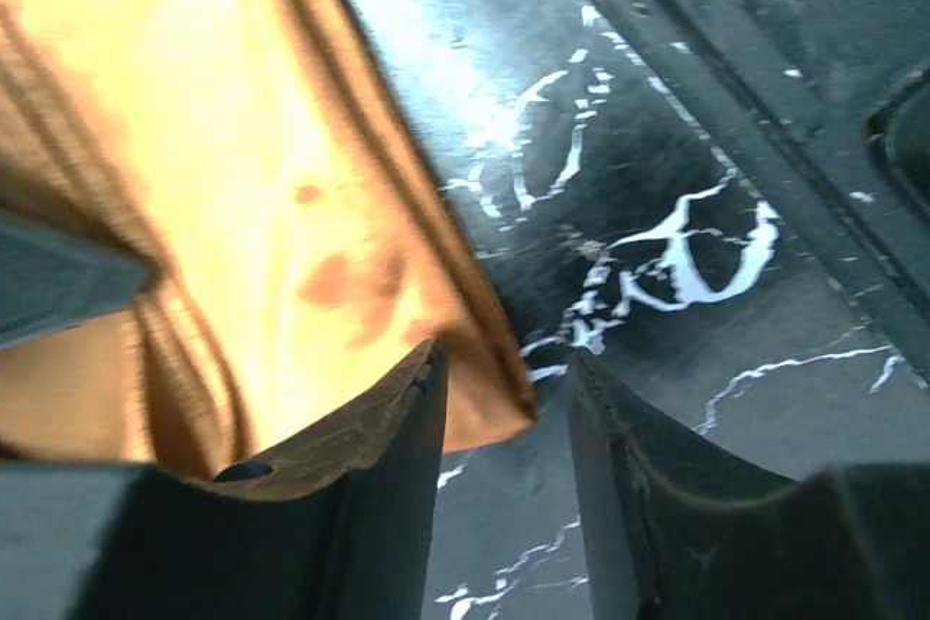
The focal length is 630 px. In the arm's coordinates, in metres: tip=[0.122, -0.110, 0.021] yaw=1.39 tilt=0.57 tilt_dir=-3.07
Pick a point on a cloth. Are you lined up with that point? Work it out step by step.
Cloth: at (153, 106)
Where the gripper would land: (510, 337)
Gap right in the image: about -0.090 m
Gap up in the image: about 0.056 m
Image right, in the arm's axes = (cos(yaw), sin(yaw)) = (cos(1.39), sin(1.39)) = (0.180, 0.984)
Image up, in the arm's axes = (-sin(yaw), cos(yaw)) = (-0.984, 0.180)
Move = gap right * image right + gap up * image up = -0.090 * (0.180, 0.984) + 0.056 * (-0.984, 0.180) = (-0.071, -0.078) m
Goal = tip + move = (0.122, -0.110) + (-0.071, -0.078) = (0.051, -0.188) m
Distance to move = sqrt((-0.071)^2 + (-0.078)^2) = 0.105 m
Lined up (within 0.02 m)? 0.105 >= 0.02, so no
